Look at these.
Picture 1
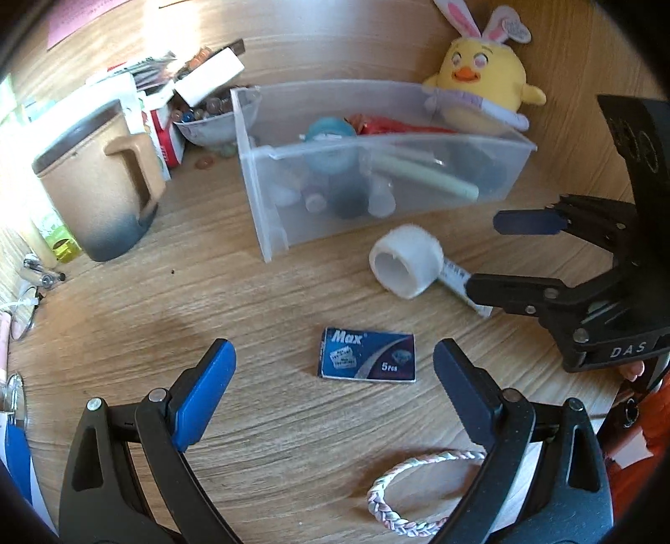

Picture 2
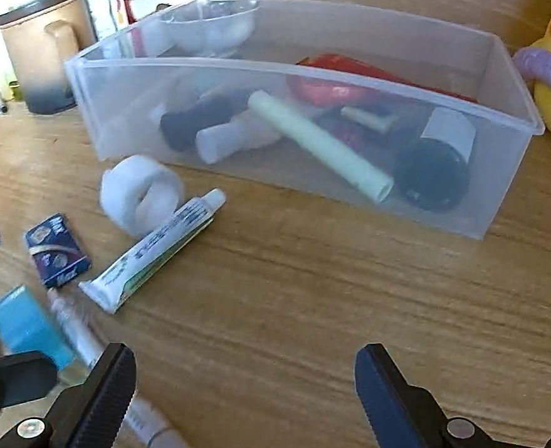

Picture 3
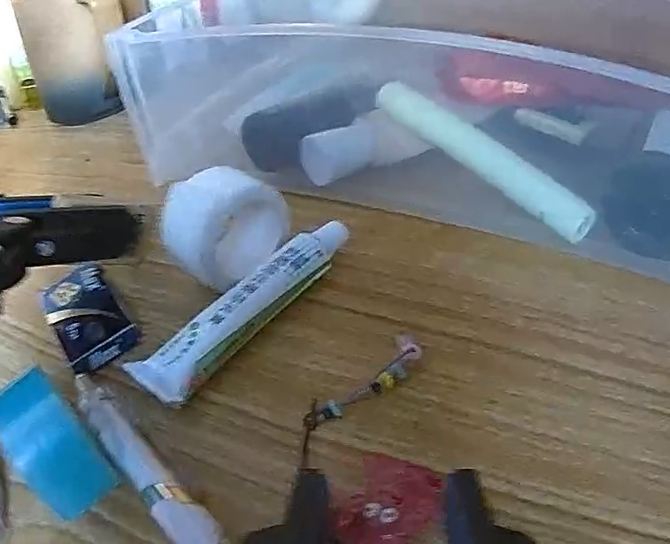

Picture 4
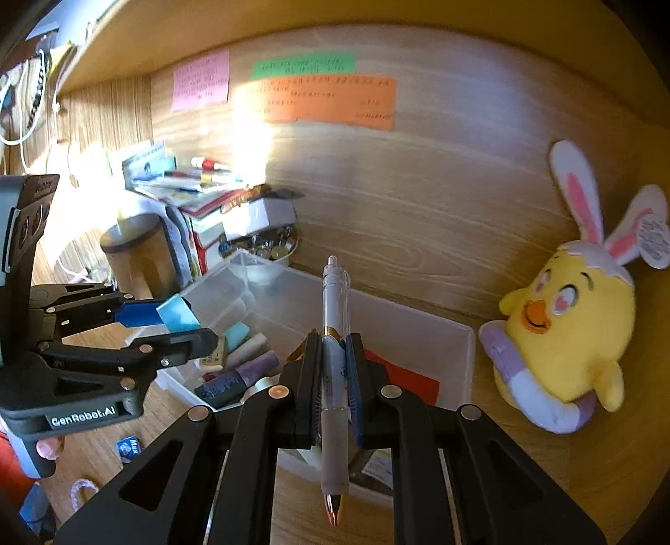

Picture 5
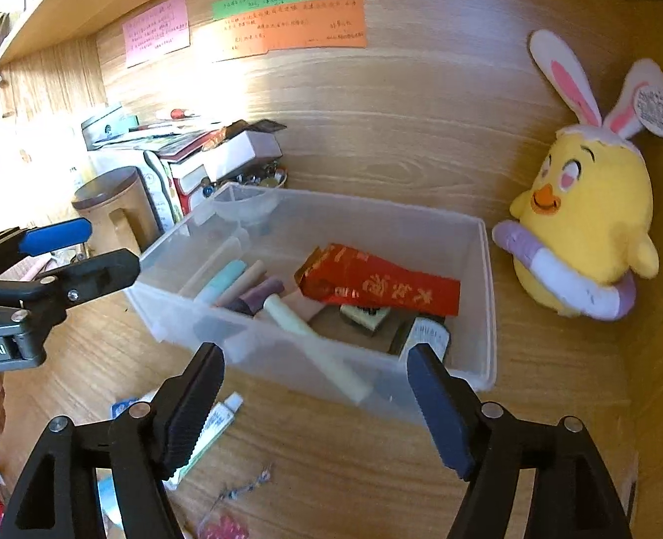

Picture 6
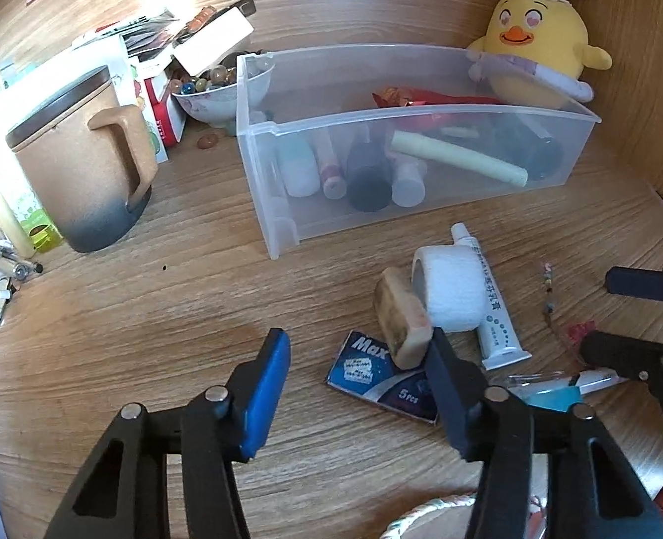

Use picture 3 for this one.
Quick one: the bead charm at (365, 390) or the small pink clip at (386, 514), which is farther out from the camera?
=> The bead charm.
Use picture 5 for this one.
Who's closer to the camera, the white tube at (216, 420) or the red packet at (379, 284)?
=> The white tube.
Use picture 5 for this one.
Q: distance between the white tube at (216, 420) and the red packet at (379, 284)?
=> 16.0 centimetres.
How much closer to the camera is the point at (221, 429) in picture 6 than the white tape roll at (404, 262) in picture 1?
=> 6.0 centimetres.
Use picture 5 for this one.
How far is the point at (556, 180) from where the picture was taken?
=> 20.1 centimetres.
